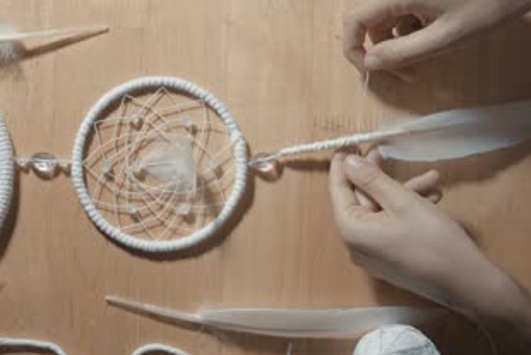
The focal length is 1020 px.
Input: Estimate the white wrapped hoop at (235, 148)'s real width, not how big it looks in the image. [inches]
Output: 5.7
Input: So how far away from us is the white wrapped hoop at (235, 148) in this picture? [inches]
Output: 33.2
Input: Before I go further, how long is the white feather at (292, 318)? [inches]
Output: 10.5
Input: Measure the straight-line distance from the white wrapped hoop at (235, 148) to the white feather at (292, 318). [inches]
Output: 5.8
